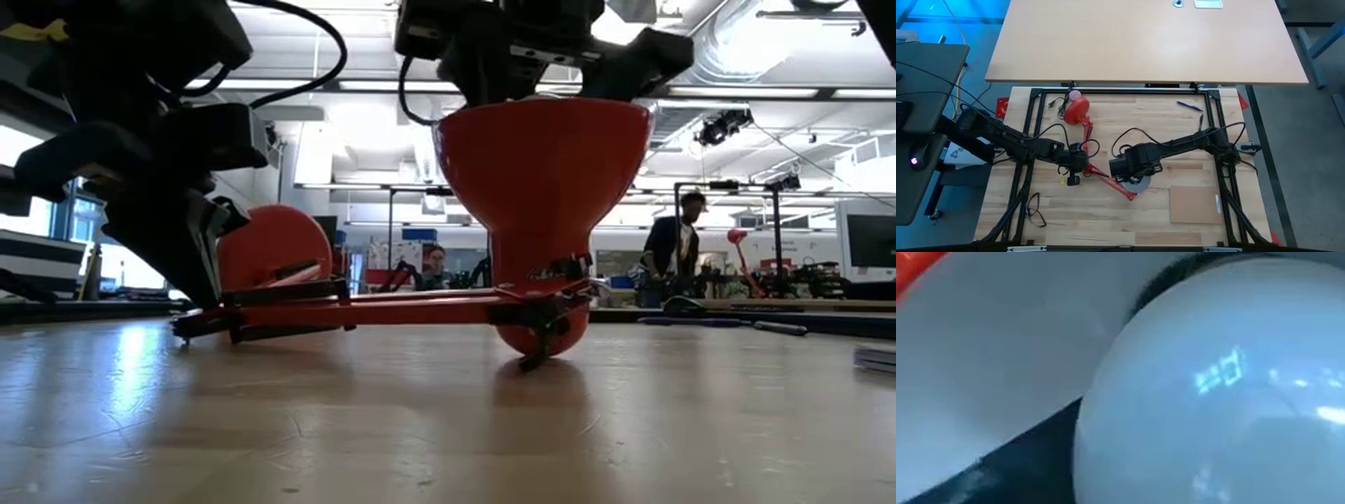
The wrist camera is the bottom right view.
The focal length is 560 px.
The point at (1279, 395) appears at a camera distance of 6.5cm.
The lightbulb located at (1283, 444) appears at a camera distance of 6.5cm.
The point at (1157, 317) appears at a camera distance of 7.5cm.
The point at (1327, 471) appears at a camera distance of 6.4cm.
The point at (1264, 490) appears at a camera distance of 6.6cm.
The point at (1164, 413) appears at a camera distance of 7.0cm.
